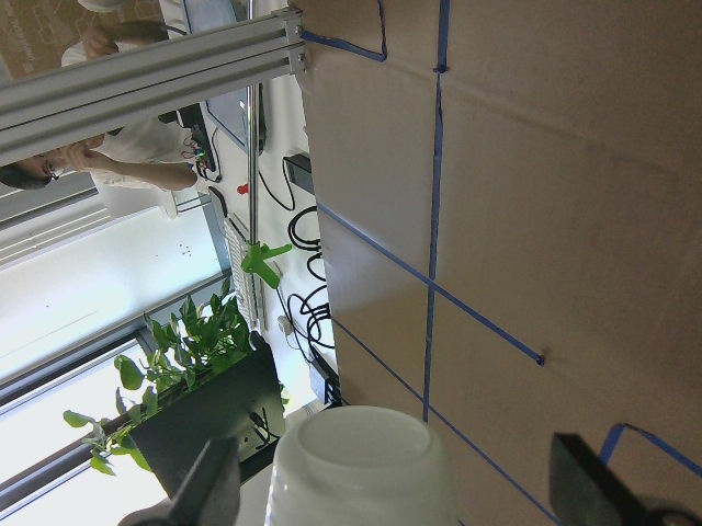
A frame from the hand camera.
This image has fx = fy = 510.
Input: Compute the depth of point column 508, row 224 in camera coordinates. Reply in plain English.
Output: Looking through the camera, point column 508, row 224 is about 46.3 centimeters away.
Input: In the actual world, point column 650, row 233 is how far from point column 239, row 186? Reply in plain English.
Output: Measured point to point, point column 650, row 233 and point column 239, row 186 are 90.3 centimeters apart.
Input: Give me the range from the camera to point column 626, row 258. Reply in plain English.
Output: The camera sees point column 626, row 258 at a depth of 38.2 centimeters.
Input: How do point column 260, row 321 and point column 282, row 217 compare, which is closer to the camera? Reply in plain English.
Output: Looking at point column 260, row 321 and point column 282, row 217, the camera sits closer to point column 282, row 217.
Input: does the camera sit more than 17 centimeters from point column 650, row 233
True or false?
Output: true
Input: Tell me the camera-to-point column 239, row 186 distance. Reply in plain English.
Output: The camera sees point column 239, row 186 at a depth of 112.2 centimeters.
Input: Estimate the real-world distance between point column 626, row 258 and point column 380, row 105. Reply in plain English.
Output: distance from point column 626, row 258 to point column 380, row 105 is roughly 28.3 centimeters
